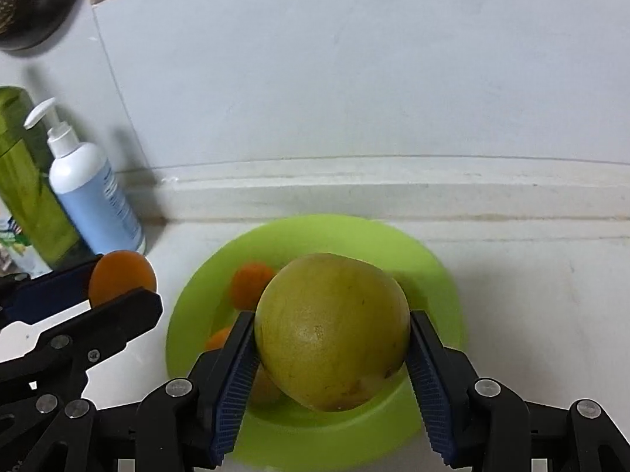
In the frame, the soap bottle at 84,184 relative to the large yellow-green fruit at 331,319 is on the left.
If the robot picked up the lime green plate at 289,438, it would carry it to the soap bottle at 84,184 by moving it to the left in the frame.
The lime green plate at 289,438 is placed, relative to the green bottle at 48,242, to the right in this shot.
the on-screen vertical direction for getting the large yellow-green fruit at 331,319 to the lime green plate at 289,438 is down
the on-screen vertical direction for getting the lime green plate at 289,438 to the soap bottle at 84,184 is up
